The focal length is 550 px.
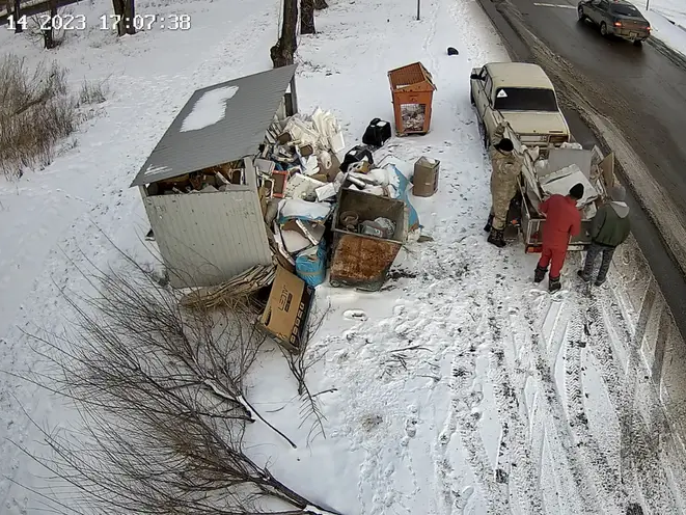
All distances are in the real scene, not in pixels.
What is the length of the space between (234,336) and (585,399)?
14.2 ft

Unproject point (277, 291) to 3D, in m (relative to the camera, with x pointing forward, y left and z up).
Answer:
(7.27, 0.87, -0.45)

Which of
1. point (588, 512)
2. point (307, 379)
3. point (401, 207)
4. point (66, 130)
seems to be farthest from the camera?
point (66, 130)

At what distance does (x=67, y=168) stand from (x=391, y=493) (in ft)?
34.3

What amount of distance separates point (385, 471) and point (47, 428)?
14.5 ft

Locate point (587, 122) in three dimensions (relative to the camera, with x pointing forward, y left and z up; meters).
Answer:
(12.46, -5.55, 3.07)

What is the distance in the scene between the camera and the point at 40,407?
7.36 meters

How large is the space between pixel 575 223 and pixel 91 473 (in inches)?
260

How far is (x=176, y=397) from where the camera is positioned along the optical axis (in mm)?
5174

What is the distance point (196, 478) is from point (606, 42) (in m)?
18.0

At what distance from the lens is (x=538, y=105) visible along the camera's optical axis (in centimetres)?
1093

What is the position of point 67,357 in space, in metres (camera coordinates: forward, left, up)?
(7.74, 3.88, -1.41)

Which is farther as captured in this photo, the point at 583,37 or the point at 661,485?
the point at 583,37

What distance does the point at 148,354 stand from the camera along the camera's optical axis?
616 cm

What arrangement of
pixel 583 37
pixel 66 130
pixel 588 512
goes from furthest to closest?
1. pixel 583 37
2. pixel 66 130
3. pixel 588 512

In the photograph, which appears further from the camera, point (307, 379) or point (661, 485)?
point (307, 379)

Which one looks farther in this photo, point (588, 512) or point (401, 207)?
point (401, 207)

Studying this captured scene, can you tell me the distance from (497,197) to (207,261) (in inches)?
176

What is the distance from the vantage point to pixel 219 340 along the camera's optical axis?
263 inches

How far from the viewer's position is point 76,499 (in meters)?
5.95

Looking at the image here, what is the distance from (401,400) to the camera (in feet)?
21.4

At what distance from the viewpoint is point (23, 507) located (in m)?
6.38

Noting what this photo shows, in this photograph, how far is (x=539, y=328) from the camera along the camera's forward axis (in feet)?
24.2
